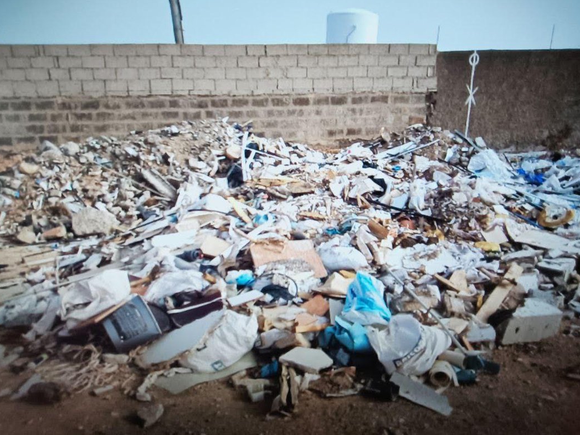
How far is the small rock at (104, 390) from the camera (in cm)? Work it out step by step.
Endpoints: (91, 393), (115, 386)
True span ≈ 14.7 cm
Apparent span = √((115 - 91)² + (393 - 386)²) = 25 px
Focal length ≈ 360 px
Depth = focal length · true span / apparent span = 360 · 14.7 / 25 = 211.7 cm
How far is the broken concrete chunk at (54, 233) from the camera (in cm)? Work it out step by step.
Endpoints: (42, 237), (66, 229)
True span ≈ 29.0 cm
Apparent span = √((66 - 42)² + (237 - 229)²) = 25 px
Depth = focal length · true span / apparent span = 360 · 29.0 / 25 = 417.6 cm
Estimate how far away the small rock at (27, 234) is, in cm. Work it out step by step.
Endpoints: (15, 236), (37, 236)
True span ≈ 24.2 cm
Apparent span = 37 - 15 = 22 px
Depth = focal length · true span / apparent span = 360 · 24.2 / 22 = 396.0 cm
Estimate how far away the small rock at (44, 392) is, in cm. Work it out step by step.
Endpoints: (25, 393), (63, 393)
True span ≈ 21.6 cm
Apparent span = 63 - 25 = 38 px
Depth = focal length · true span / apparent span = 360 · 21.6 / 38 = 204.6 cm
